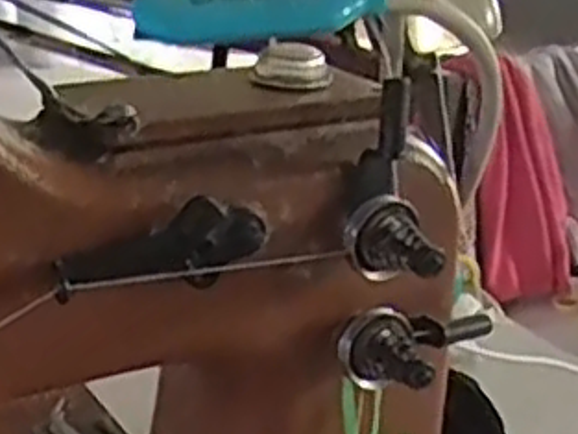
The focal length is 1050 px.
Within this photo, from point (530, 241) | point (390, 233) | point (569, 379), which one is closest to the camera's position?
point (390, 233)

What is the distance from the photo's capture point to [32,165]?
348 mm

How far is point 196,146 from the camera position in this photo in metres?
0.377

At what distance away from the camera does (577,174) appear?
1.260 m

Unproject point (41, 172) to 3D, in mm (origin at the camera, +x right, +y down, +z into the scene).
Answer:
(-81, -14, 349)

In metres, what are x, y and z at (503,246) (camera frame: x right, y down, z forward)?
(0.249, 0.034, 1.213)

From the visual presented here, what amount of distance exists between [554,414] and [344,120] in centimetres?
37.9

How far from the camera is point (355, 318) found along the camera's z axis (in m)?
0.417

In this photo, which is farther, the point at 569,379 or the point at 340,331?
the point at 569,379

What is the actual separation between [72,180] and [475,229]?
898 mm

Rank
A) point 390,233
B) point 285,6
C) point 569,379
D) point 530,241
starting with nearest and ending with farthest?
point 285,6 → point 390,233 → point 569,379 → point 530,241

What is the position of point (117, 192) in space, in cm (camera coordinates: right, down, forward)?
(-5.8, -0.8, 35.9)

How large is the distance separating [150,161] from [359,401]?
0.132 meters

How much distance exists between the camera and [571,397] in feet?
2.322

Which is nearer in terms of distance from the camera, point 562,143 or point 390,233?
point 390,233

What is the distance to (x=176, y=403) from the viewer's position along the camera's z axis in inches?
18.42

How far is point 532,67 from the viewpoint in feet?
4.212

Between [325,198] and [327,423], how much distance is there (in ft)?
0.319

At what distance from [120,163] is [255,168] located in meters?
0.049

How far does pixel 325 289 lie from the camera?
424mm

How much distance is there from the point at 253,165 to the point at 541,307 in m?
0.911

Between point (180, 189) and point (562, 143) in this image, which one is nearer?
point (180, 189)

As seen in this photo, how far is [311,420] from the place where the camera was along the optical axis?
0.433 metres
